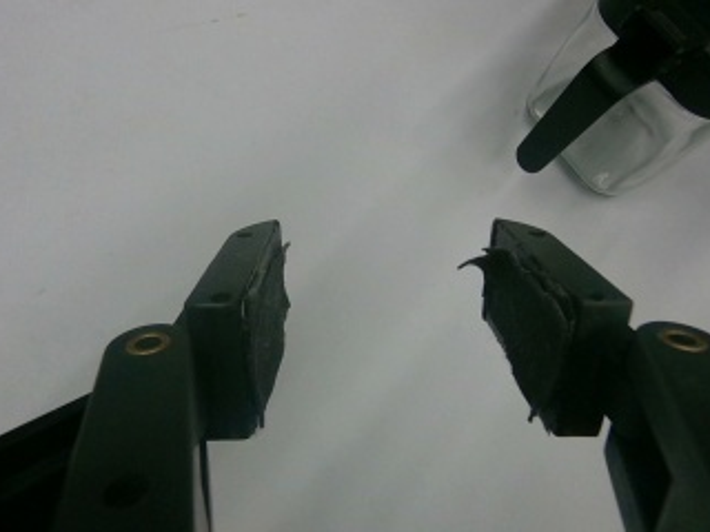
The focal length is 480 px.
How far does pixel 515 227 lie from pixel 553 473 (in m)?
0.137

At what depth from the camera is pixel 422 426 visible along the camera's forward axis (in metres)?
0.194

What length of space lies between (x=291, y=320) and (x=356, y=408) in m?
0.045

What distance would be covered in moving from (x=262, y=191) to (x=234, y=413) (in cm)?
15.3

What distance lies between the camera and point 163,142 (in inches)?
8.74

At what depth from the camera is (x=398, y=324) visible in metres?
0.208

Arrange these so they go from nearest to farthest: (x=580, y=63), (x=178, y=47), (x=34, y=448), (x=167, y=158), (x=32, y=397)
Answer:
(x=34, y=448), (x=32, y=397), (x=167, y=158), (x=178, y=47), (x=580, y=63)

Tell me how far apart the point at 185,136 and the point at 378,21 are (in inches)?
5.02

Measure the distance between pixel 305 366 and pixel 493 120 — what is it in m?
0.162

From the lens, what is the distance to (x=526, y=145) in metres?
0.226

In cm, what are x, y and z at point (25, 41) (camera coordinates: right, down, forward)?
(-16.1, -11.0, 23.1)

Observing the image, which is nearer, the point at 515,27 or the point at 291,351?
the point at 291,351

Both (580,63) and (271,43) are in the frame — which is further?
(580,63)

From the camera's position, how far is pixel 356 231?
221 millimetres

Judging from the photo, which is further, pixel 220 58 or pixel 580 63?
pixel 580 63

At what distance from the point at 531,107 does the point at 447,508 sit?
8.08 inches

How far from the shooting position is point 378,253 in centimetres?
21.8

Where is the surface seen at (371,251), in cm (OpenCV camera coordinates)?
(0.8, -0.7, 21.8)

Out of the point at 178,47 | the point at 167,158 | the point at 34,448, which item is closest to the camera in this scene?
the point at 34,448

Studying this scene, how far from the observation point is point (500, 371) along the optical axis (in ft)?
0.681

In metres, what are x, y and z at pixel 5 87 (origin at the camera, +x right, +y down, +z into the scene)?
(-0.163, -0.083, 0.220)

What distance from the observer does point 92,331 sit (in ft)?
0.617

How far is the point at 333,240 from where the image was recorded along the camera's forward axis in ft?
0.713
